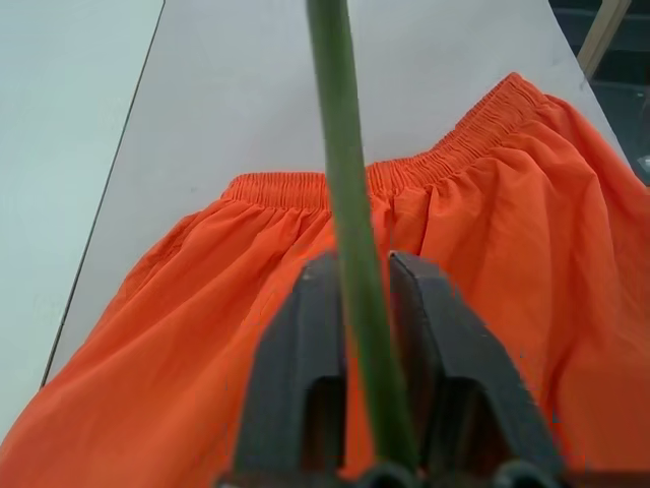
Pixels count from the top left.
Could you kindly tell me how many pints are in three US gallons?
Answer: 24 US pints
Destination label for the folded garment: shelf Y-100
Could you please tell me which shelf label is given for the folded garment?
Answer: The folded garment should go to shelf Y-100.
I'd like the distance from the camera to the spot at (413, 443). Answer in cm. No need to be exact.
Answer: approx. 7 cm
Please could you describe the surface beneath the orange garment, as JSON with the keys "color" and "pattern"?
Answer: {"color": "light grey", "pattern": "plain"}
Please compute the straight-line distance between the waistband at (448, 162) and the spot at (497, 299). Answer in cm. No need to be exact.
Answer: approx. 10 cm
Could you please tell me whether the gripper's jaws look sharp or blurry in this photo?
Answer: The gripper's jaws look blurry.
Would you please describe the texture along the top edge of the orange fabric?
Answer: It is gathered and ribbed, with many small puckers.
